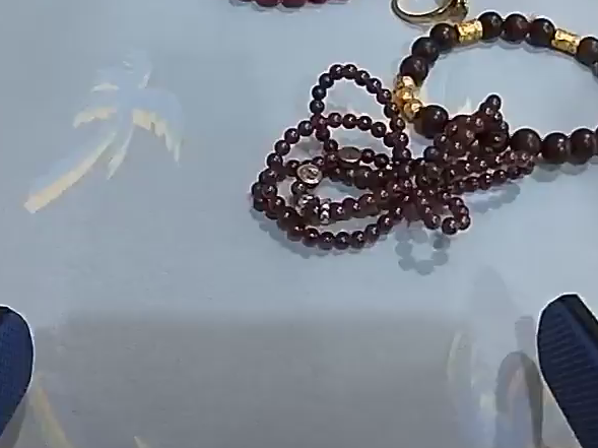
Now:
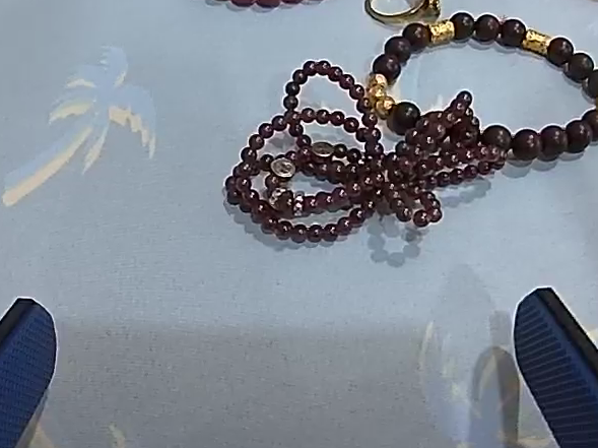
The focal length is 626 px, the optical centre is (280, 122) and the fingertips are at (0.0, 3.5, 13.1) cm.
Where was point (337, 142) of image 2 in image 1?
[364, 147]
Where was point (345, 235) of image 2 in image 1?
[373, 242]
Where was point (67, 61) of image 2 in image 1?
[90, 65]
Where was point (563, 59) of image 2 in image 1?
[593, 59]
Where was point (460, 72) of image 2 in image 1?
[488, 73]
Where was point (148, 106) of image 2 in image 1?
[173, 109]
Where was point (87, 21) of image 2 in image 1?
[110, 24]
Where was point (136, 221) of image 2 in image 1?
[161, 229]
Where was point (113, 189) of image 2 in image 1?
[138, 195]
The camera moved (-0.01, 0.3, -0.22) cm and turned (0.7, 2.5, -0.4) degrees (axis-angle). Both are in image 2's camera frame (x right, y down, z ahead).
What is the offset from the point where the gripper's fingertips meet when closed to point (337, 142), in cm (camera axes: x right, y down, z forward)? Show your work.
Same point in image 1: (364, 147)
Lens distortion: too large to triangulate
Depth by eye ≈ 15.8 cm
Right of the camera = (x - centre x) × depth / focal length = (337 - 280) × 15.8 / 626 = 1.4 cm
Down from the camera = (y - centre y) × depth / focal length = (142 - 122) × 15.8 / 626 = 0.5 cm
From the fingertips = (right, down, depth) - fingertips = (1.4, 0.5, 15.8) - (0.0, 3.5, 13.1) = (1.4, -3.0, 2.7) cm
Between the fingers? no
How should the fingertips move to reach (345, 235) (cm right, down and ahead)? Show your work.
Same point in image 1: (373, 242)
Lens distortion: too large to triangulate
Depth by eye ≈ 13.9 cm
Right of the camera = (x - centre x) × depth / focal length = (345 - 280) × 13.9 / 626 = 1.4 cm
Down from the camera = (y - centre y) × depth / focal length = (235 - 122) × 13.9 / 626 = 2.5 cm
From the fingertips = (right, down, depth) - fingertips = (1.4, 2.5, 13.9) - (0.0, 3.5, 13.1) = (1.4, -1.0, 0.8) cm
Between the fingers? maybe
